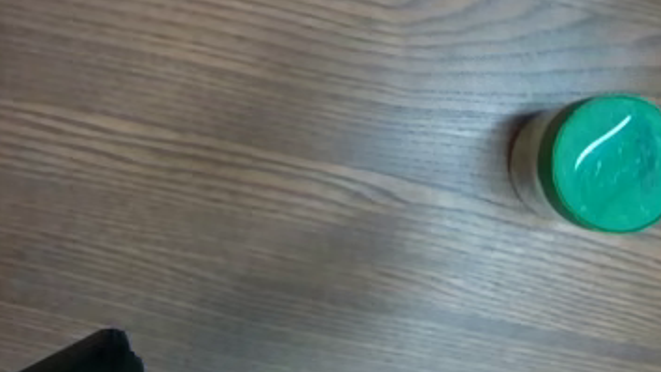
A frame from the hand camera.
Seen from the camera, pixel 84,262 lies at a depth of 37 centimeters.
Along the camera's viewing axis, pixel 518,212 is 35 centimeters out.
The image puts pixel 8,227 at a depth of 37 centimeters.
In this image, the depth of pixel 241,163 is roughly 36 centimeters.
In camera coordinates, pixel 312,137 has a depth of 36 centimeters.
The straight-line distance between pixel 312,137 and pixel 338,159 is 2 centimeters.
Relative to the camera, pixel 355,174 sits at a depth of 36 centimeters.
